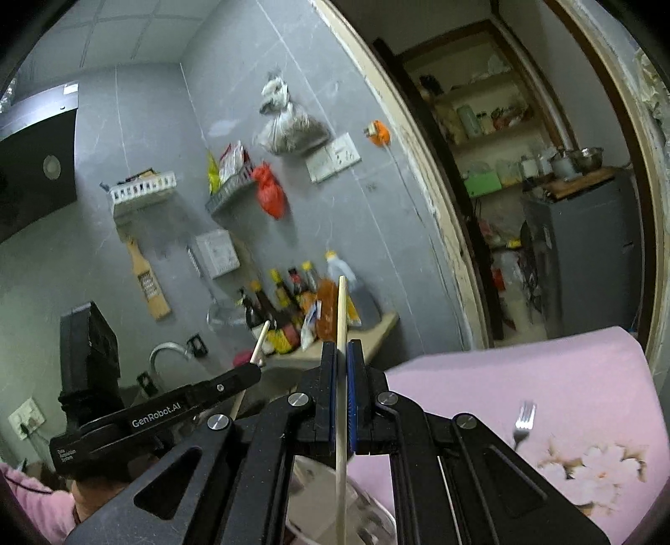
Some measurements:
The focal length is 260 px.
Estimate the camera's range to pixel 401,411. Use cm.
7.2
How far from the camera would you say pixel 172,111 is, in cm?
80.6
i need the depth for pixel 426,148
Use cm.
59.0
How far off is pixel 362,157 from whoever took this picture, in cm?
64.3
